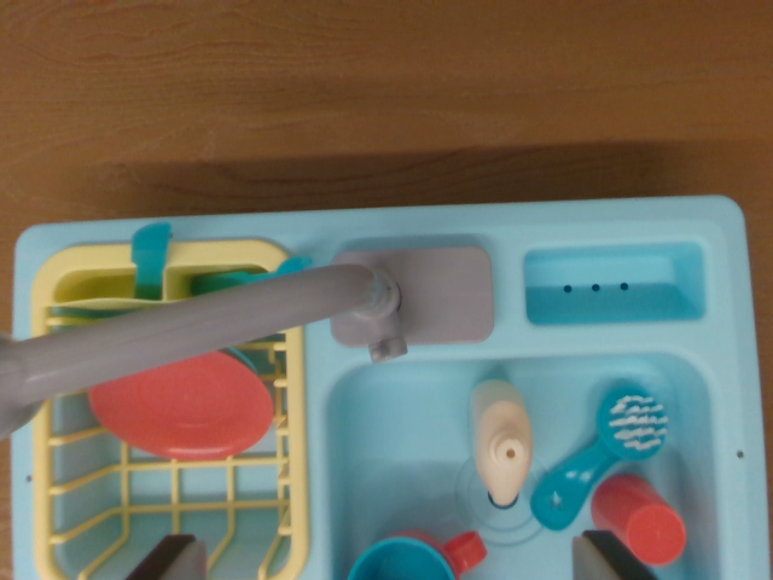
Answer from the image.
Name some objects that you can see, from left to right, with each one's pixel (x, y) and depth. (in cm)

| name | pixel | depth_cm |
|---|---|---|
| yellow dish rack | [102, 503] | 43.2 |
| teal plastic utensil | [150, 243] | 35.6 |
| teal plastic utensil | [204, 283] | 41.6 |
| red toy plate | [209, 405] | 41.9 |
| blue and red mug | [408, 555] | 41.2 |
| white soap bottle | [501, 427] | 36.0 |
| red cup | [627, 505] | 39.9 |
| teal plastic utensil | [631, 423] | 42.1 |
| blue toy sink | [655, 294] | 42.7 |

